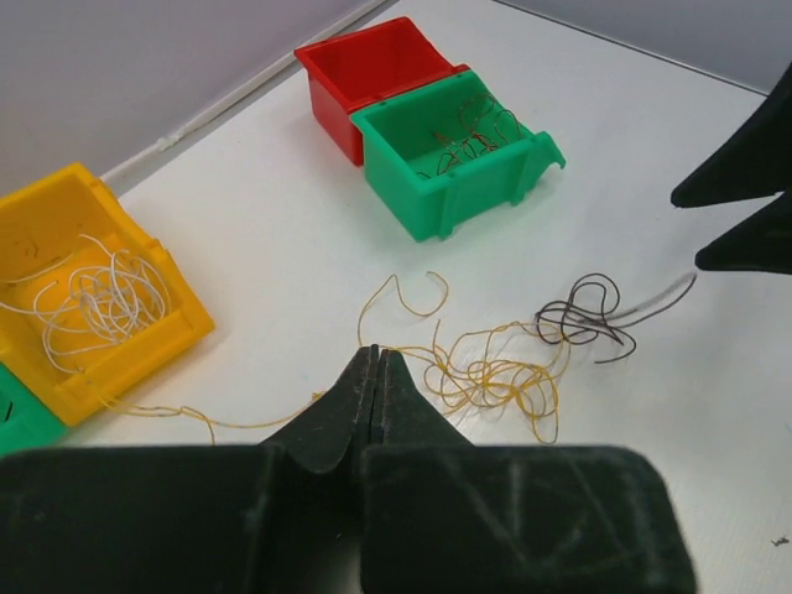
Is the yellow plastic bin near (45, 217) leftwards compared to the claw? -> Yes.
quick check: the green plastic bin near (430, 198) left or right of the tool tip
Reply in plain English. -> To center on the green plastic bin near (430, 198), the arm must translate right.
Give the along-axis distance from the fingertip plane to the green plastic bin near (430, 198). Reply in plain English. -> Only counting the approach direction, the green plastic bin near (430, 198) is forward of the fingertip plane by 24.4 centimetres.
After going 10 centimetres forward, am I still short of the yellow plastic bin near (45, 217)? -> Yes.
